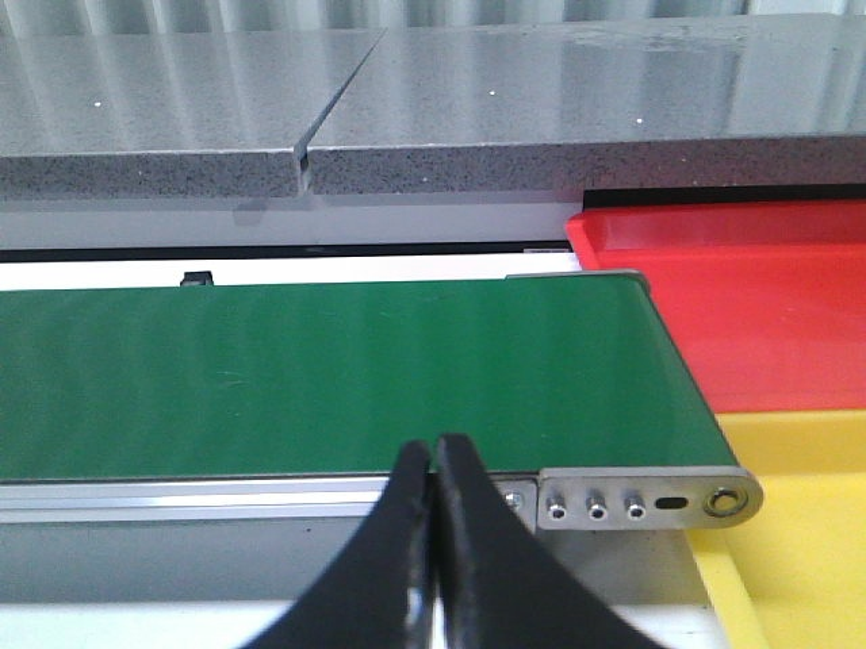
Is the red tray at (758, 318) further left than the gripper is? nope
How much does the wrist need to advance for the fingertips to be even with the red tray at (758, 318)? Something like 32.9 centimeters.
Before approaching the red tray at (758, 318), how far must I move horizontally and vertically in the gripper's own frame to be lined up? It's 21.9 centimeters right and 9.5 centimeters down.
